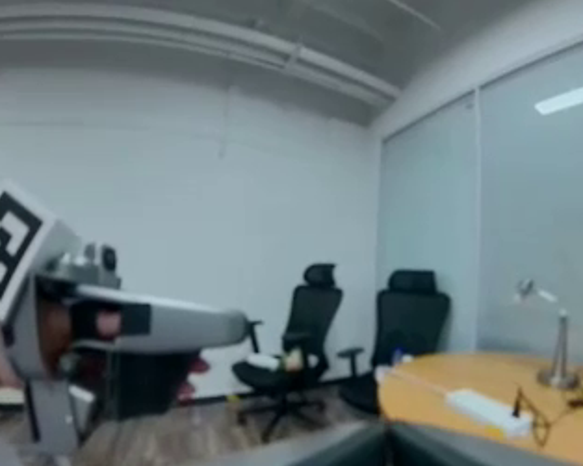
From the look of it, the strip @ (487, 413) is four hundred forty-eight millimetres from the camera.
Relative to point (411, 407), point (305, 73) is further back by one thousand seven hundred one millimetres.
Point (498, 39) sits one thousand three hundred sixty-three millimetres from the camera.
Given point (433, 405) and point (424, 186), the farther one from the lens is point (424, 186).
